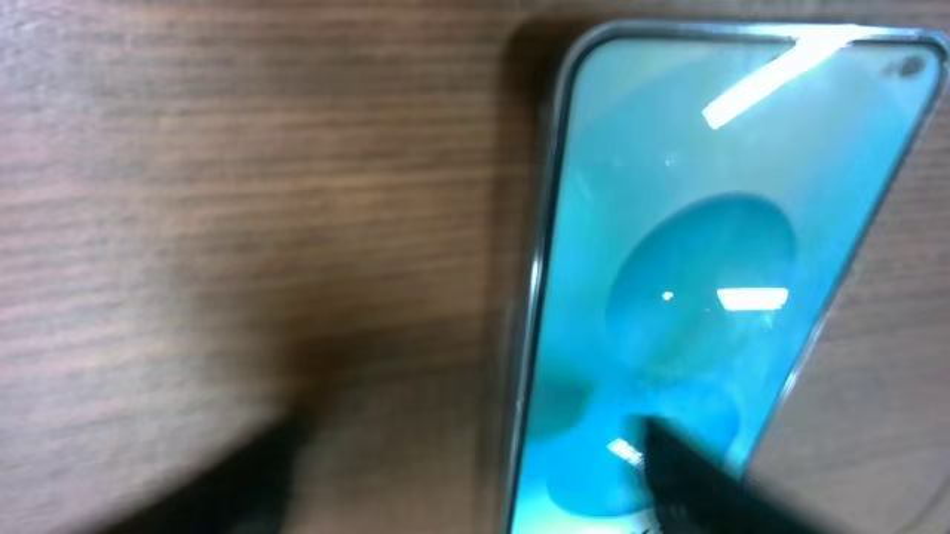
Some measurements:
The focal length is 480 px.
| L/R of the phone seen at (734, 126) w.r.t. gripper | Right. |
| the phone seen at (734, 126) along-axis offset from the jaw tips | 1.2 centimetres. |
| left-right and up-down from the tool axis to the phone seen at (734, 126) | 4.4 centimetres right; 5.8 centimetres up. |
